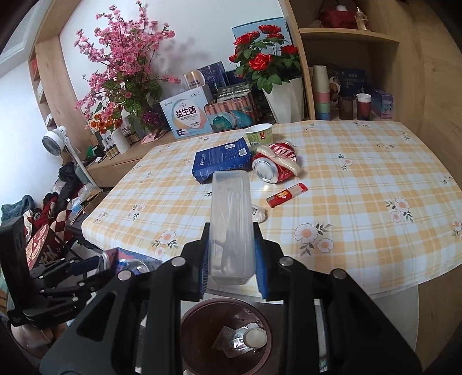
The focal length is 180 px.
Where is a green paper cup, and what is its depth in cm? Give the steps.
Pixel: (259, 134)
Endpoints: (248, 139), (272, 132)
Span in pixels = √((272 - 248)² + (139 - 132)²) = 25 px
Real span ≈ 7.2 cm
Distance from the camera = focal length · real span / span in pixels = 180 · 7.2 / 25 = 51.8 cm
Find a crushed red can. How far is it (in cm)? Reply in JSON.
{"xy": [268, 171], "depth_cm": 36.1}
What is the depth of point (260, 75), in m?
0.530
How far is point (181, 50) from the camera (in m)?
0.846
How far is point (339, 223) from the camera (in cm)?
25.5
